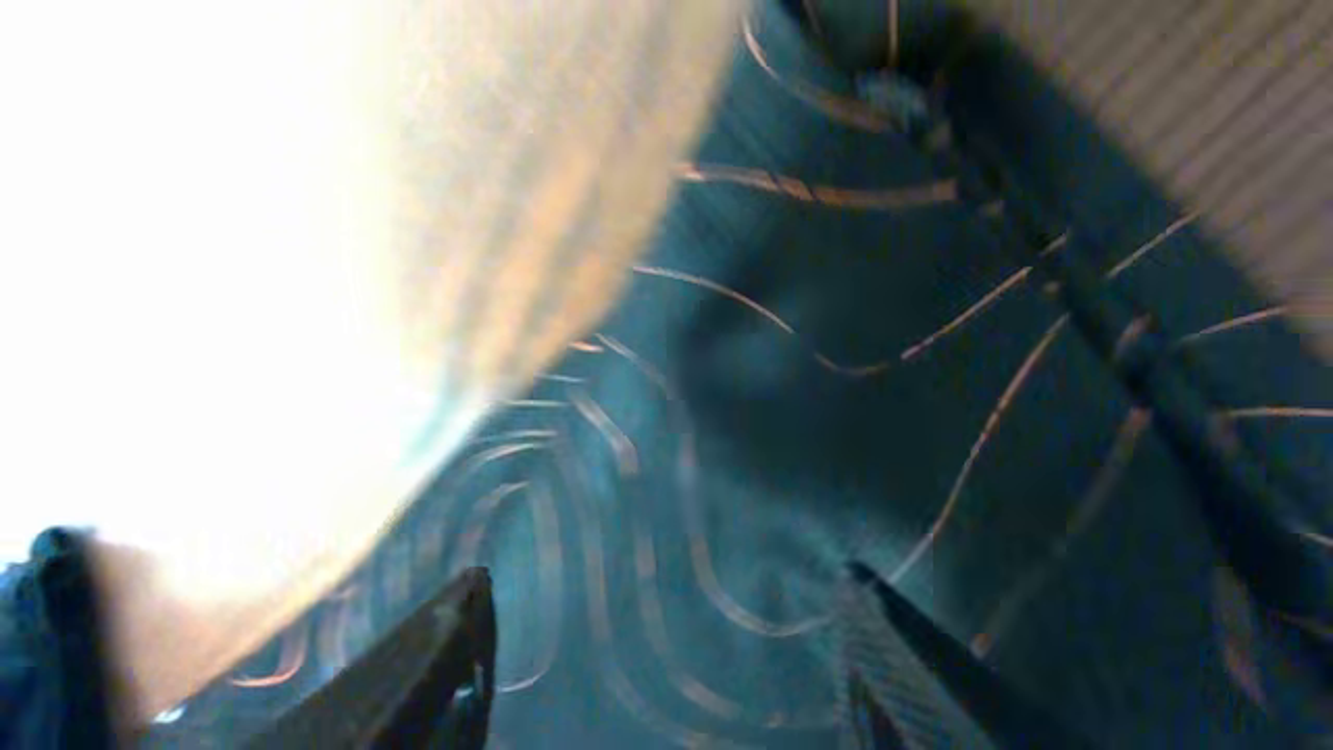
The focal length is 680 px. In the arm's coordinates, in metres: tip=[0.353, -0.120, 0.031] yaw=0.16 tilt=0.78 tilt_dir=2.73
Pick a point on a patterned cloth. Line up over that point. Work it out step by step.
Patterned cloth: pixel (834, 417)
Going straight down, the gripper lands at: (808, 548)
Error right in the picture ≈ 0.004 m
Error up in the picture ≈ 0.026 m
Picture right, in the arm's axes = (cos(yaw), sin(yaw)) = (cos(0.16), sin(0.16)) = (0.987, 0.159)
Picture up, in the arm's axes = (-sin(yaw), cos(yaw)) = (-0.159, 0.987)
Move = error right · picture right + error up · picture up = 0.004 · (0.987, 0.159) + 0.026 · (-0.159, 0.987) = (0.000, 0.026) m
Target = tip + move = (0.353, -0.120) + (0.000, 0.026) = (0.353, -0.094) m
Distance to move = √(0.000² + 0.026²) = 0.026 m
Lined up already (within 0.02 m)? 0.026 ≥ 0.02, so no
